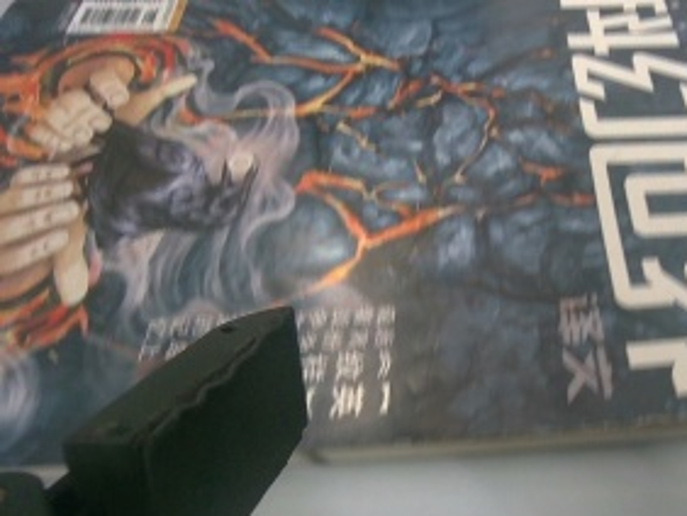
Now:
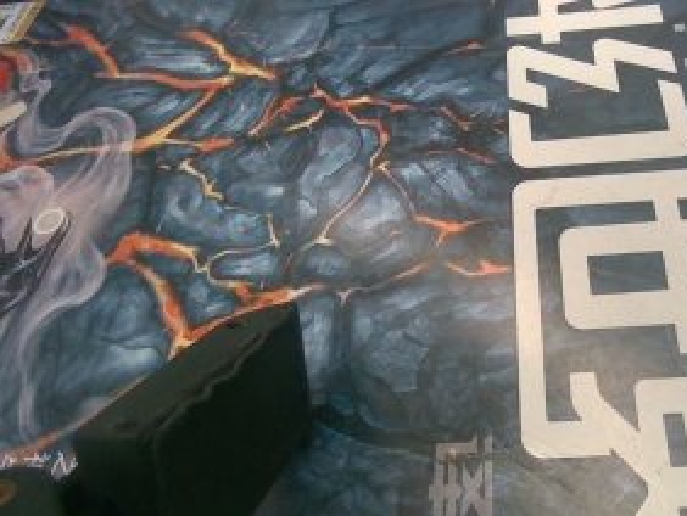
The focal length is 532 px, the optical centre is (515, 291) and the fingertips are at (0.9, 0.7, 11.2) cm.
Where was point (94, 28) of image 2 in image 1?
[238, 23]
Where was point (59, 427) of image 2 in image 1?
[284, 296]
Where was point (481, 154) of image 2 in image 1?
[563, 127]
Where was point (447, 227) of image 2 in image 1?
[546, 173]
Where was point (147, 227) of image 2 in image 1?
[321, 168]
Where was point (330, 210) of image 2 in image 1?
[460, 160]
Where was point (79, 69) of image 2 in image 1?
[234, 53]
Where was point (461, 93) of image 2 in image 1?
[543, 85]
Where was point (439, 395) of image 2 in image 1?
[556, 273]
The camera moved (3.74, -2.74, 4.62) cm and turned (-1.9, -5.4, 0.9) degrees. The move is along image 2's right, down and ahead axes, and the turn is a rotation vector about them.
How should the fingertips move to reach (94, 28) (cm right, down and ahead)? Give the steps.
Same point in image 1: (238, 23)
Lens distortion: small
Corrected for the turn = (238, 23) rotated by (1.9, 5.4, -0.9) degrees = (291, 17)
Parallax in x = 291 − 94 = 197 px
Pixels from centre = 291 − 515 = -224 px
Depth = (focal length × move right − pixels from centre × move ahead) / parallax = (532 × 3.74 − (-224) × 4.62) / 197 = (1989.68 − (-1034.88)) / 197 = 3024.56 / 197 = 15.4 cm
Right of the camera ≈ -12.4 cm
Down from the camera ≈ -7.8 cm
Offset = (right, down, depth) − fingertips = (-12.4, -7.8, 15.4) − (0.9, 0.7, 11.2) = (-13.3, -8.5, 4.2) cm
Would the fingertips close on that exact spot? no
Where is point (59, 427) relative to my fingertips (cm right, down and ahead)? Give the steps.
Same point in image 1: (284, 296)
Lens distortion: small
Corrected for the turn = (284, 296) rotated by (1.9, 5.4, -0.9) degrees = (341, 282)
Parallax in x = 341 − 59 = 282 px
Pixels from centre = 341 − 515 = -174 px
Depth = (focal length × move right − pixels from centre × move ahead) / parallax = (532 × 3.74 − (-174) × 4.62) / 282 = (1989.68 − (-803.88)) / 282 = 2793.56 / 282 = 9.9 cm
Right of the camera = (x − centre x) × depth / focal length = (59 − 515) × 9.9 / 532 = -8.5 cm
Down from the camera = (y − centre y) × depth / focal length = (427 − 291) × 9.9 / 532 = 2.5 cm
Offset = (right, down, depth) − fingertips = (-8.5, 2.5, 9.9) − (0.9, 0.7, 11.2) = (-9.4, 1.8, -1.3) cm
Would the fingertips close on that exact spot? no
